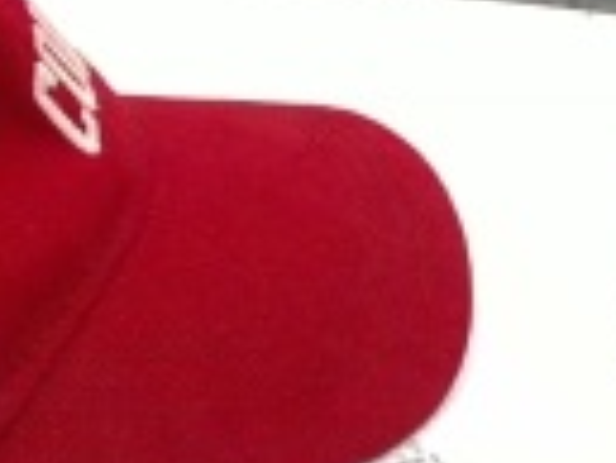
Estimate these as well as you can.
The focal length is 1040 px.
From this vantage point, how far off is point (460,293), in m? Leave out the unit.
0.233
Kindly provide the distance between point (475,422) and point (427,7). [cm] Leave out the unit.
27.1
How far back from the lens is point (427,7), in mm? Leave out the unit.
449
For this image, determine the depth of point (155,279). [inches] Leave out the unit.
7.7
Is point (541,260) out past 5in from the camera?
Yes.
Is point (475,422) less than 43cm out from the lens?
Yes.
